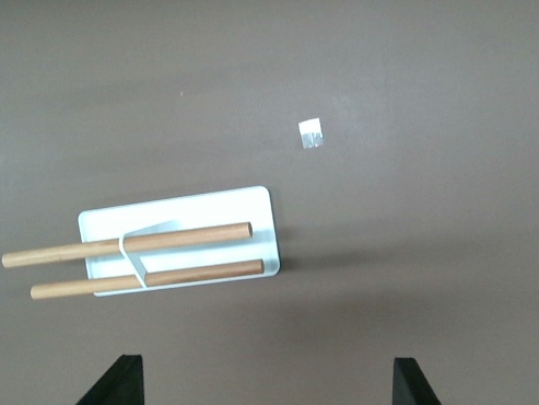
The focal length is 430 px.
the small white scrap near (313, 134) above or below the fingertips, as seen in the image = above
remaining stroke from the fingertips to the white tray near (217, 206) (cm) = 34.2
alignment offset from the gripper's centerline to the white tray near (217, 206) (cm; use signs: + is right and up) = [-8.4, 3.1]
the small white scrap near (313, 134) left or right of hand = right
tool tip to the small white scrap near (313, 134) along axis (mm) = 336
